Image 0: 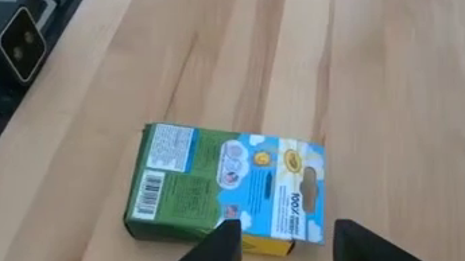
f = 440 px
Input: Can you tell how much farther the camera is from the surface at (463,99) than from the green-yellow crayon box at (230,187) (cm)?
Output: 8.7 centimetres
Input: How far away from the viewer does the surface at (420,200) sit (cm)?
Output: 29.3 centimetres
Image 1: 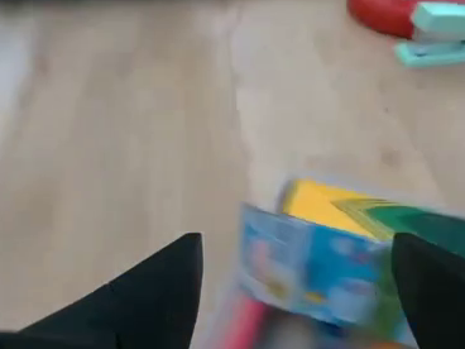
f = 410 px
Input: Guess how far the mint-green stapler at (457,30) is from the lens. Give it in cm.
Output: 37.8 centimetres
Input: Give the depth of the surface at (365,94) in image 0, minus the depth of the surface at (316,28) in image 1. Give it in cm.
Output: -10.5 centimetres
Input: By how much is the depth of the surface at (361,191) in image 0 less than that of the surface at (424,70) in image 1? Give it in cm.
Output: 10.0 centimetres
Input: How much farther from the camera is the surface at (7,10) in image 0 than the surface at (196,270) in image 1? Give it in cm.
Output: 22.2 centimetres
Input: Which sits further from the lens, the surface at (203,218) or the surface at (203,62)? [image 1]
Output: the surface at (203,62)
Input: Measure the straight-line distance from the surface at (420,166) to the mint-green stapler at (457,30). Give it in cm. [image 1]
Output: 16.2 centimetres
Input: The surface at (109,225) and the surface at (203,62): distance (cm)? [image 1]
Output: 20.4 centimetres
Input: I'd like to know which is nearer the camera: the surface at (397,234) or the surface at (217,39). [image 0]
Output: the surface at (397,234)
